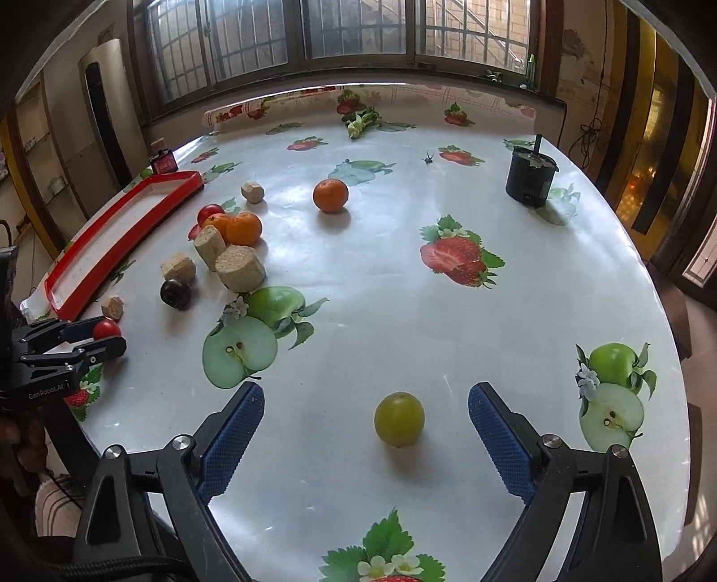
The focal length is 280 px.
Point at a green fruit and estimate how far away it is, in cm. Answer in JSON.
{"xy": [399, 419], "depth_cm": 12.1}
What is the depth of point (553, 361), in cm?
15.6
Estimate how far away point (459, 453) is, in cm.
12.7
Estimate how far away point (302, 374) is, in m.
0.163
